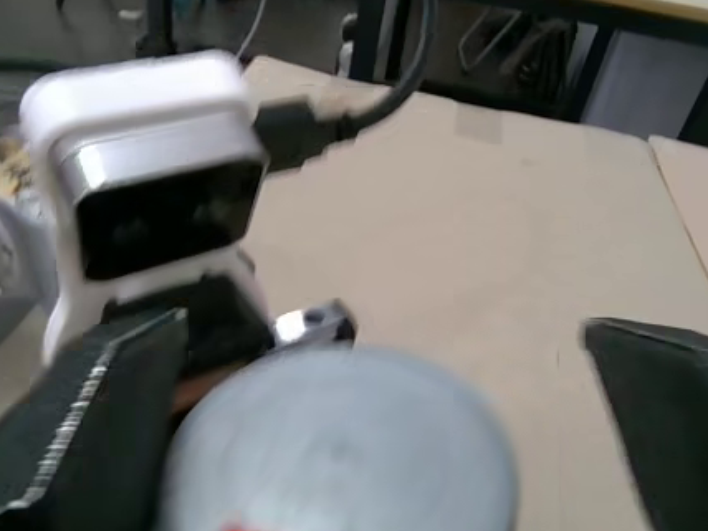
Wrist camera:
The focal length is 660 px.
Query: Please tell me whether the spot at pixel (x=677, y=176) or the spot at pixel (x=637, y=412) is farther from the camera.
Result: the spot at pixel (x=677, y=176)
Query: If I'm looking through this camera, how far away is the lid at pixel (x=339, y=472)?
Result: around 0.080 meters
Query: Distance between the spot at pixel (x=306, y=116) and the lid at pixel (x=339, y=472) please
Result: around 0.111 meters
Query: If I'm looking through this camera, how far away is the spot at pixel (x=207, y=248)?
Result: around 0.156 meters
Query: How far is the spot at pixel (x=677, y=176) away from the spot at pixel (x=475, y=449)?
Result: around 0.565 meters
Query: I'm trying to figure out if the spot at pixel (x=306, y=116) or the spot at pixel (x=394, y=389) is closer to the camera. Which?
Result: the spot at pixel (x=394, y=389)
